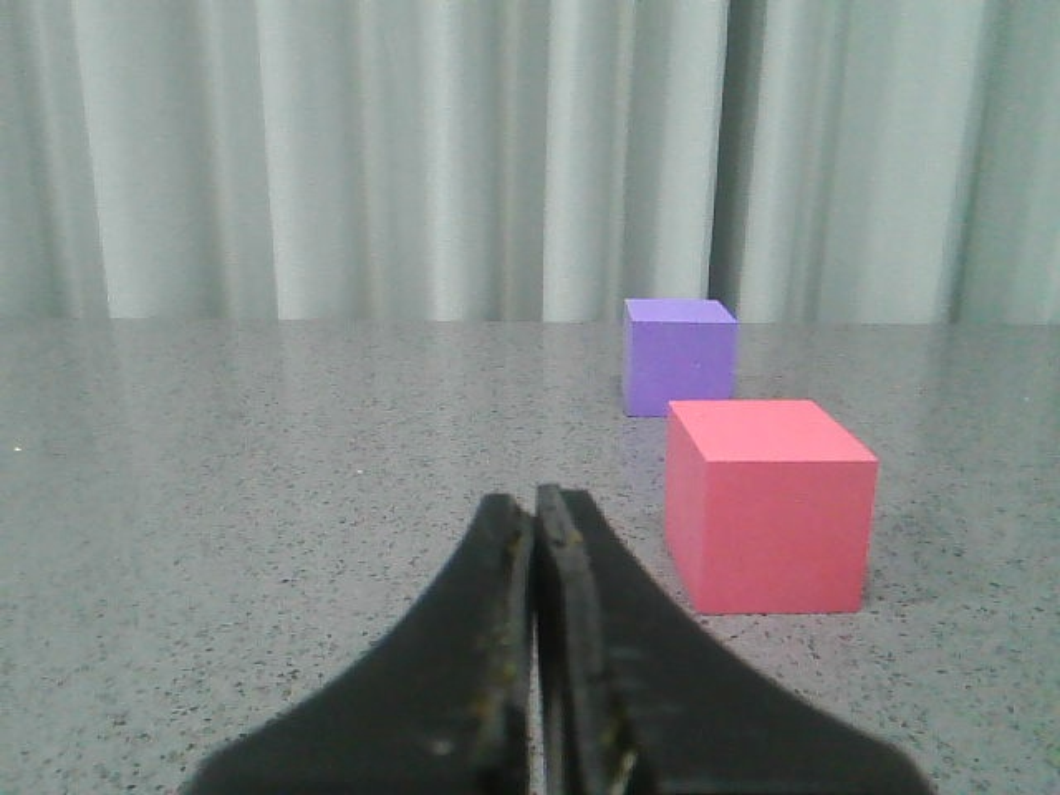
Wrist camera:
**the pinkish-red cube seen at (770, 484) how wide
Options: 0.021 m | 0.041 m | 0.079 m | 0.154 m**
0.079 m

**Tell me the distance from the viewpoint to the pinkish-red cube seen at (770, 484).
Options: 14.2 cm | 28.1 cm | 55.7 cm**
28.1 cm

